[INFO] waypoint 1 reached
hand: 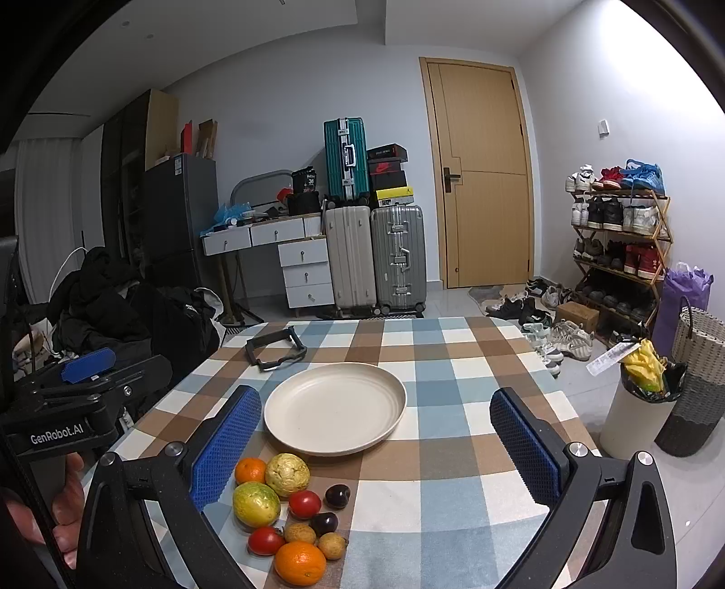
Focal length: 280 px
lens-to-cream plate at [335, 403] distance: 0.39m
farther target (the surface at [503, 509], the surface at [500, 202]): the surface at [500, 202]
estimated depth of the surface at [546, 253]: 2.21m
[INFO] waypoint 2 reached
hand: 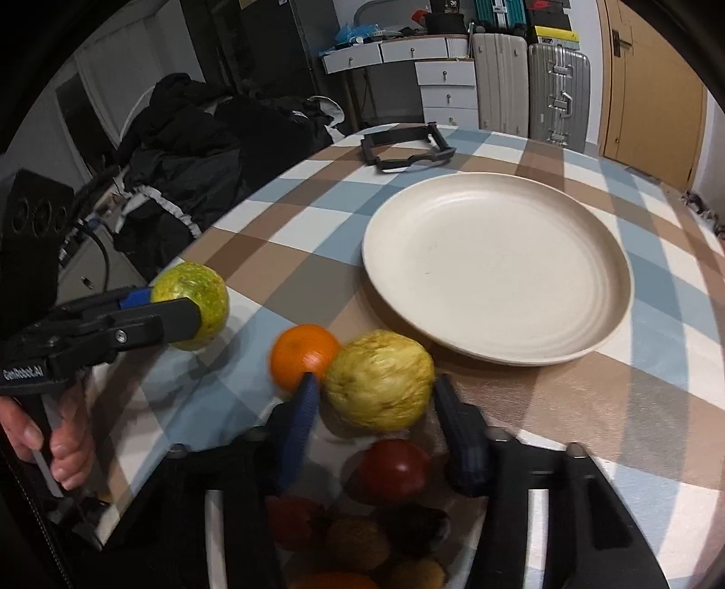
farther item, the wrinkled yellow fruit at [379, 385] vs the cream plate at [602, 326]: the cream plate
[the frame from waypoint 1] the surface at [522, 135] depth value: 1.93m
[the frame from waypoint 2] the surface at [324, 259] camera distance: 0.23m
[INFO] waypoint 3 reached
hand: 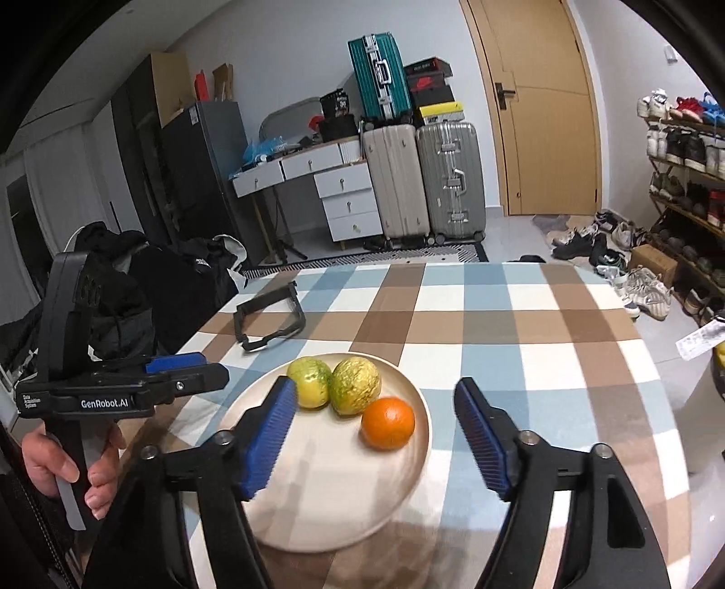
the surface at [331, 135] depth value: 1.45m
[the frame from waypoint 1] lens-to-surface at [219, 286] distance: 2.11m
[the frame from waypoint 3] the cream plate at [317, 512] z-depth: 0.17m
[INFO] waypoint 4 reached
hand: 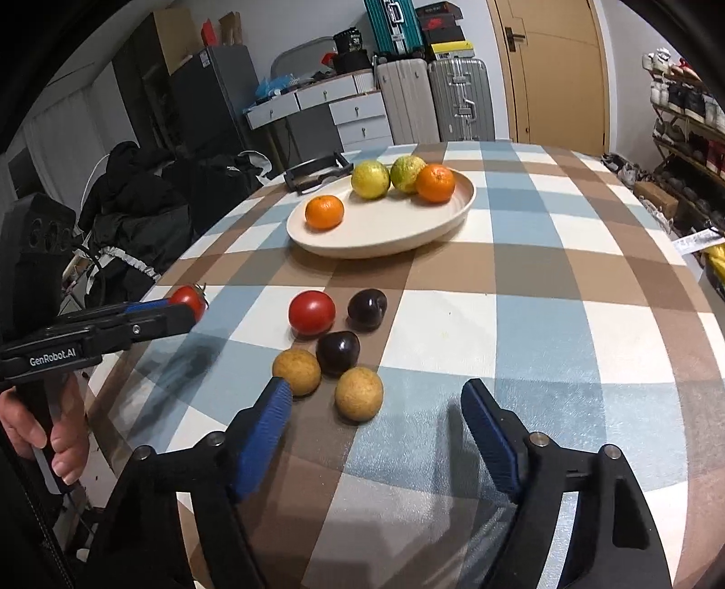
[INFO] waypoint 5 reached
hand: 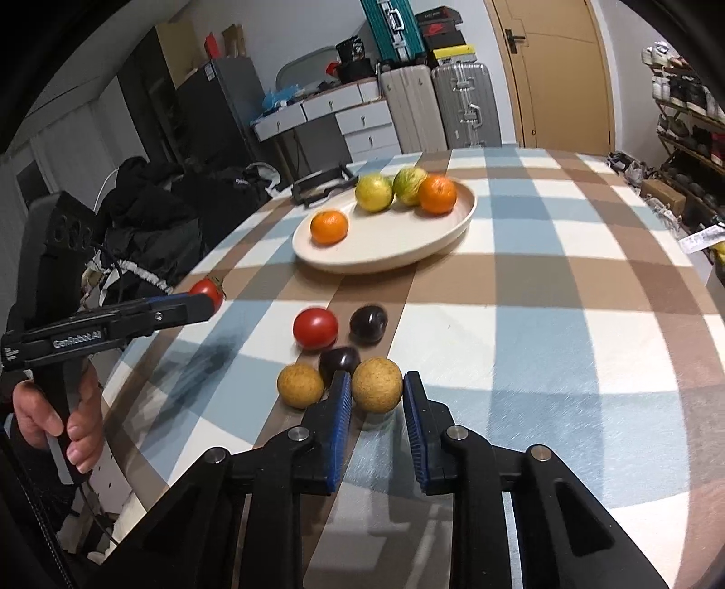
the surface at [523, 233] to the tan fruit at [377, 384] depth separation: 0.11m
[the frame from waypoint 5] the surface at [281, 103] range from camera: 1.48m
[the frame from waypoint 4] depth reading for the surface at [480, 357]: 0.15m
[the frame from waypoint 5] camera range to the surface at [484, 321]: 0.17m
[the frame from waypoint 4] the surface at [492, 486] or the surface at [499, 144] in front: the surface at [492, 486]
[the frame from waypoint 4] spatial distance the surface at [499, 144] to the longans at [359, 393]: 0.55m
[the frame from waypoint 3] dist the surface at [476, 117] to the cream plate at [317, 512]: 2.22m
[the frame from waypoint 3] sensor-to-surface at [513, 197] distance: 1.85m
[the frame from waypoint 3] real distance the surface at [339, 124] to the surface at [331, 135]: 0.09m
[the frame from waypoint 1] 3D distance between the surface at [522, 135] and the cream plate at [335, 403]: 2.76m
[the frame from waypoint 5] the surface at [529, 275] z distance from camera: 0.19m
